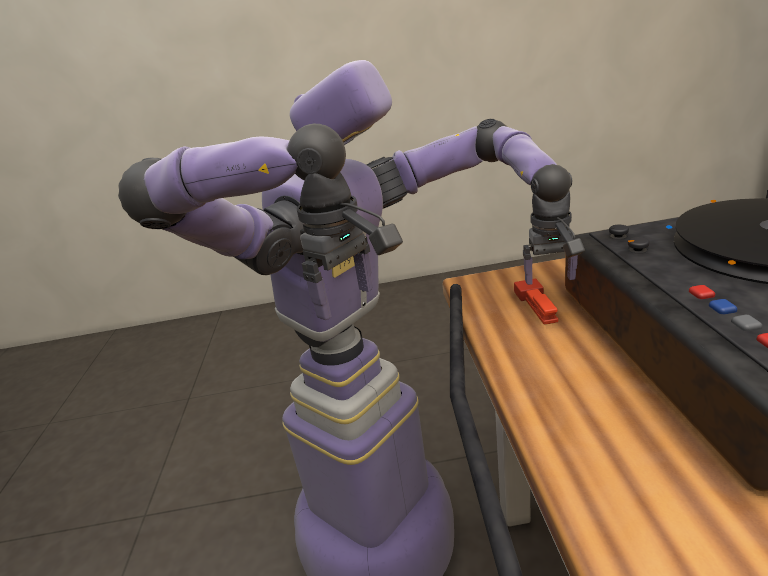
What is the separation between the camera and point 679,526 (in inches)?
22.92

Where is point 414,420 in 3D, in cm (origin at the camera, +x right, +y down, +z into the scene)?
(7.4, 31.9, 122.9)

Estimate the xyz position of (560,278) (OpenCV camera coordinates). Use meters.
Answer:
(0.392, -0.021, 1.132)

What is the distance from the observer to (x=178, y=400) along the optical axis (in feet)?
7.206

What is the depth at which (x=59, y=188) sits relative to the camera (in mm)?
2507

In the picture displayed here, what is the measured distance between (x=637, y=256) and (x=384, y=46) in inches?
74.17

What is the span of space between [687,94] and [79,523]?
324.6 centimetres

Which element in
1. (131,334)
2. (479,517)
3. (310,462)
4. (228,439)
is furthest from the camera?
(131,334)

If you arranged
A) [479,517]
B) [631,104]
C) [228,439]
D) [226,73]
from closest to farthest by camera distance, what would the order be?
[479,517] < [228,439] < [226,73] < [631,104]

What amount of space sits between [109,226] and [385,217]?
4.669 feet

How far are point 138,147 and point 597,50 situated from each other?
2.271 meters

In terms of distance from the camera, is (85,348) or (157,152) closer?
(157,152)

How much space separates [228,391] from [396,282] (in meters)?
1.125

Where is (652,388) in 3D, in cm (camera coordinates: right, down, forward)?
(41.4, 15.5, 78.6)

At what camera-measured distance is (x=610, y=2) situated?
7.830ft

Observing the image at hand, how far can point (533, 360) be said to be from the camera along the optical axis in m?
0.888

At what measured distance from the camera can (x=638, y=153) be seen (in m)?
2.729

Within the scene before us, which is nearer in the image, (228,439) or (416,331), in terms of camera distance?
(228,439)

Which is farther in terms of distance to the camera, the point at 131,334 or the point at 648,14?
the point at 131,334

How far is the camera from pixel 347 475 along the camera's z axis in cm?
111.9

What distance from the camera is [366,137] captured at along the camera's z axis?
254.7 centimetres

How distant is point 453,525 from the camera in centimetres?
138.6

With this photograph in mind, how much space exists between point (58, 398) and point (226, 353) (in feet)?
2.509
